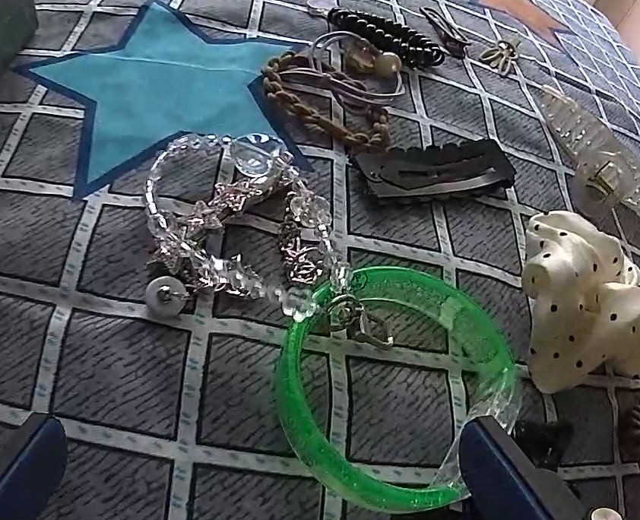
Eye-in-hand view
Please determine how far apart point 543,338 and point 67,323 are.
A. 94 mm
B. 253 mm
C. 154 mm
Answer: C
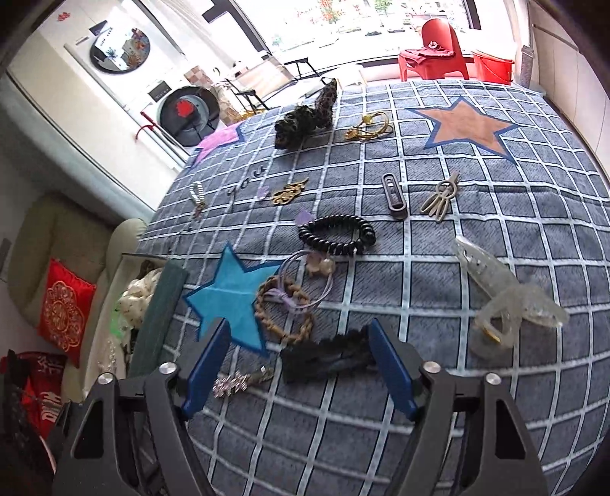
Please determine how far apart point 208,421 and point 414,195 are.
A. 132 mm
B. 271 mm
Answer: B
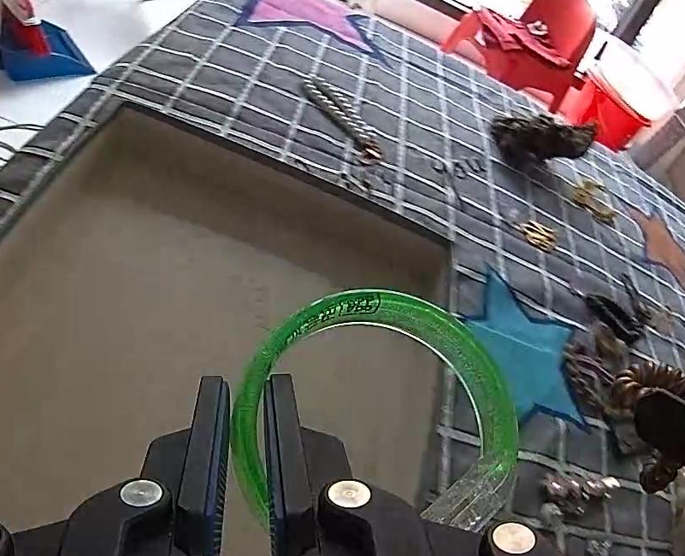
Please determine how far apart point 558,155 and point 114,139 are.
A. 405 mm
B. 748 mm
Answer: A
